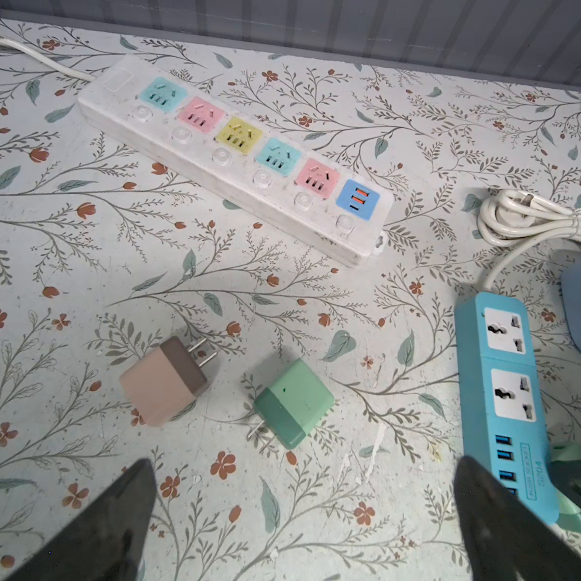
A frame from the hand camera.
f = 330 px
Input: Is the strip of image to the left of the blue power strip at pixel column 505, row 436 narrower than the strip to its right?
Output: no
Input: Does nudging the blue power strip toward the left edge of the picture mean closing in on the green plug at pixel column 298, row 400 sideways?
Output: yes
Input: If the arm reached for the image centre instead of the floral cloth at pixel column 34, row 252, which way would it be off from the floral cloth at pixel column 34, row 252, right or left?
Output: right
